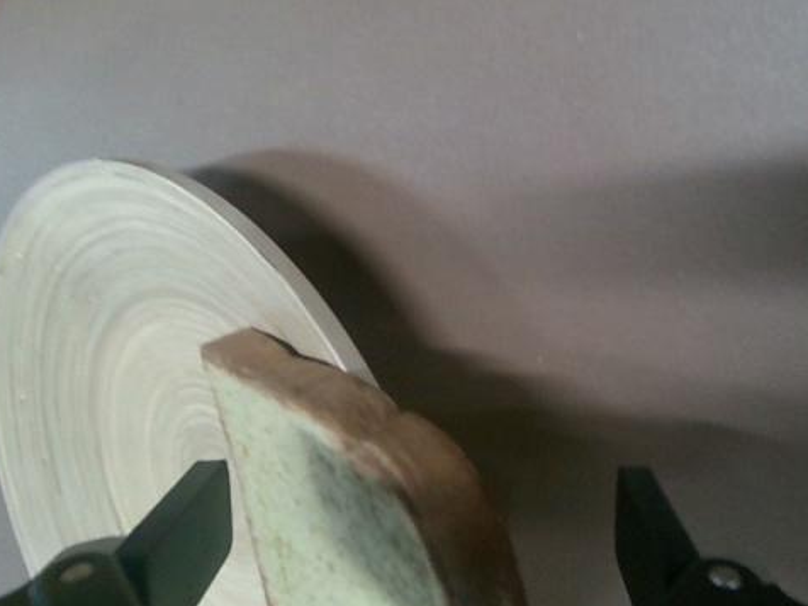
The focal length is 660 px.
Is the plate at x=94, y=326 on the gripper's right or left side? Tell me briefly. Left, judging by the image.
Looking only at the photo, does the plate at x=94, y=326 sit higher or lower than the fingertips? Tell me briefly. The plate at x=94, y=326 is higher in the photo.
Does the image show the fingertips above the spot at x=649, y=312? No.
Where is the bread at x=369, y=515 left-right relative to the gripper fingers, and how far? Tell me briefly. Something like 0.014 m to the left.
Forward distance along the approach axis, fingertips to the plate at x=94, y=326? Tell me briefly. That'd be 0.151 m.
